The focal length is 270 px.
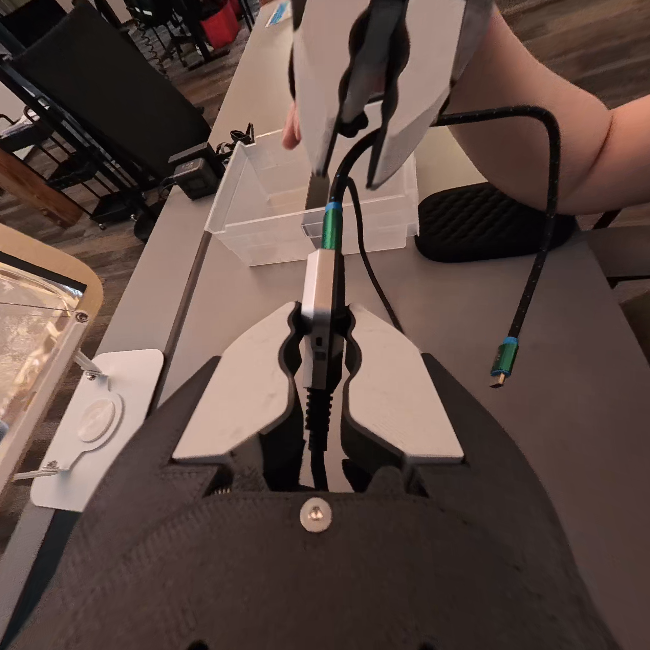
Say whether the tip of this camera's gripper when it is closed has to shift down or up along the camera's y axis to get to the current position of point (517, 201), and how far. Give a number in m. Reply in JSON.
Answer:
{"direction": "up", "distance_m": 0.155}

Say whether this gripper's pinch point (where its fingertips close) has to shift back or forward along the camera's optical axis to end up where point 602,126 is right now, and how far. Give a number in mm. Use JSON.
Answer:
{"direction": "forward", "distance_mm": 113}

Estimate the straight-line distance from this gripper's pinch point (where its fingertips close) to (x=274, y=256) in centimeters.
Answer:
32.7

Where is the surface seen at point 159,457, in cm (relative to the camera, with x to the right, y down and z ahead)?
(-3.8, 3.0, 6.2)

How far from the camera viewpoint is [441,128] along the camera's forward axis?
50.0 centimetres

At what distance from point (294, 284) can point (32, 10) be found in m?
3.105

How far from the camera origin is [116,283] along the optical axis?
1.833 metres

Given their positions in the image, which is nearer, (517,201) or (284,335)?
(284,335)

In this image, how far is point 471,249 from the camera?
0.350m

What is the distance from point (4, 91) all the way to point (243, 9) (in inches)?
121.57

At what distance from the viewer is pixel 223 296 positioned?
1.528 feet

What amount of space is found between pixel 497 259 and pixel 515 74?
0.186 m

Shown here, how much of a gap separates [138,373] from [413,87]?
0.497m

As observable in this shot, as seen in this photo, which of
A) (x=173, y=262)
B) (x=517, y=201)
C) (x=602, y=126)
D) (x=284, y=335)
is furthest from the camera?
(x=173, y=262)

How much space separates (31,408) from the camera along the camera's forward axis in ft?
0.874

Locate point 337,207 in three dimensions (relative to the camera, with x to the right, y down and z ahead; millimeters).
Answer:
(6, -59, 137)

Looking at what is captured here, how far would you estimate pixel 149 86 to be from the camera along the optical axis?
879 mm

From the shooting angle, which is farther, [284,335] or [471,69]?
[471,69]

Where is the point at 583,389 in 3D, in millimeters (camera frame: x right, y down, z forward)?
(250, 62, 264)

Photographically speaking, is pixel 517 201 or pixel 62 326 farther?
pixel 517 201

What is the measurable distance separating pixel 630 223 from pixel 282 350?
5.088 ft

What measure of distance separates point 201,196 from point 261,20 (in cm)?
119.6

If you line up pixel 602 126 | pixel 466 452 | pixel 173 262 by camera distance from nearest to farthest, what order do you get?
pixel 466 452
pixel 602 126
pixel 173 262

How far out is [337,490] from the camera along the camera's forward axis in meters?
0.286

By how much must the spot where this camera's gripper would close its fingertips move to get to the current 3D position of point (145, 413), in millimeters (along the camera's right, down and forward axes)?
(-260, 137, 252)

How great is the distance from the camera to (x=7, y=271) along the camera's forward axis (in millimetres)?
289

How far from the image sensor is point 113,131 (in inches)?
28.48
